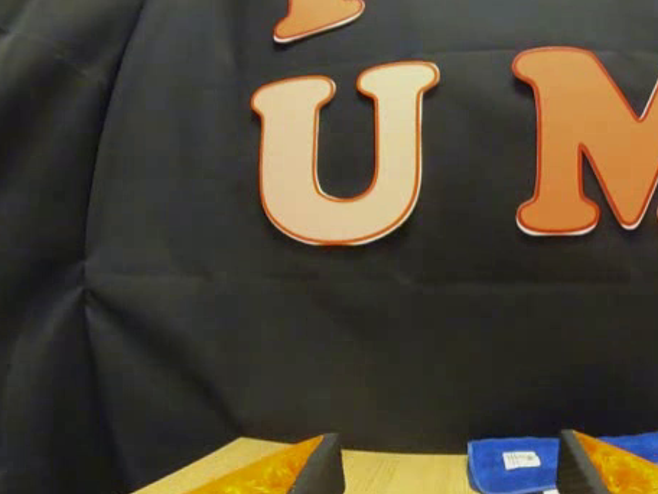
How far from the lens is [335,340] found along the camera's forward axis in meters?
0.727

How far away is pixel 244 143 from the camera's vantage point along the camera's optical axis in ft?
2.541

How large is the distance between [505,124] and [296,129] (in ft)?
1.106

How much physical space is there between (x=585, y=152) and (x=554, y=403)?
0.437 meters

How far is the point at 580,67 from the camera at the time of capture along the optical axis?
1.862 feet

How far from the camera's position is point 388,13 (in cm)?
70.8

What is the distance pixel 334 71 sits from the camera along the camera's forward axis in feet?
2.412

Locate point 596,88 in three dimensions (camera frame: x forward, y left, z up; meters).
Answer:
(0.558, -0.380, 0.271)

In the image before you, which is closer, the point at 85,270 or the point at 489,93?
the point at 489,93

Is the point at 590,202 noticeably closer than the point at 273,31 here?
Yes

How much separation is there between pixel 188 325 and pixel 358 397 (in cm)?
32.4

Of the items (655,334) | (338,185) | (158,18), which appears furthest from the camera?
(158,18)

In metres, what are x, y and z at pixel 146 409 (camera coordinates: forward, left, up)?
(0.772, 0.358, -0.332)

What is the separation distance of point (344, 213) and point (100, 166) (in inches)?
19.14

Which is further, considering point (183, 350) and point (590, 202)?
point (183, 350)

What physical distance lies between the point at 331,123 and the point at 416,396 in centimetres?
51.5

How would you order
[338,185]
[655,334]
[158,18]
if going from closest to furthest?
[655,334], [338,185], [158,18]

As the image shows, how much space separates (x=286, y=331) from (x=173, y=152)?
0.409 metres

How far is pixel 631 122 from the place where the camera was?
538 mm

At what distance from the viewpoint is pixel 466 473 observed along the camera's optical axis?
60.0 centimetres

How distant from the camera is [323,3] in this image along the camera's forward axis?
0.744 metres

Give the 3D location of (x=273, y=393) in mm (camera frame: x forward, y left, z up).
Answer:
(759, 106, -282)

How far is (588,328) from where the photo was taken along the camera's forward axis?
58.2 centimetres
